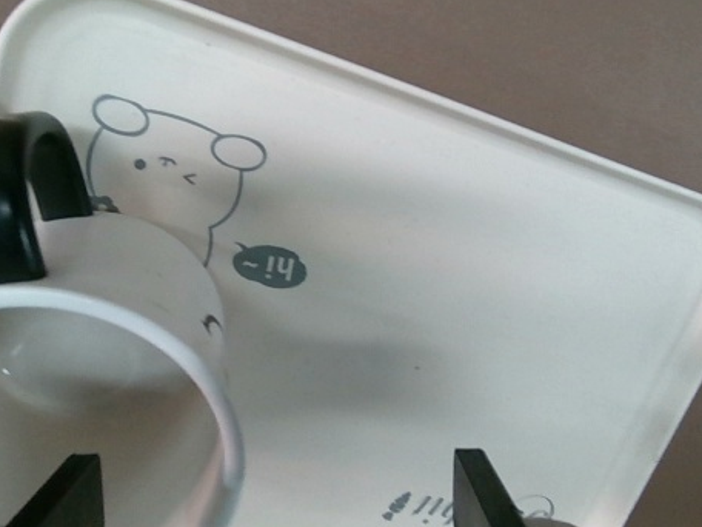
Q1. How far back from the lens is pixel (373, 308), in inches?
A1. 9.4 in

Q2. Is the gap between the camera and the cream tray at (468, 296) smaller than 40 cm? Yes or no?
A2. yes

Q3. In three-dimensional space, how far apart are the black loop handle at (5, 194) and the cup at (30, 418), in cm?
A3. 11.4 cm

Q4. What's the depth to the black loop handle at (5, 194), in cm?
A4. 12.8 cm

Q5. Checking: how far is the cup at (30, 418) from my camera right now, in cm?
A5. 20.9 cm

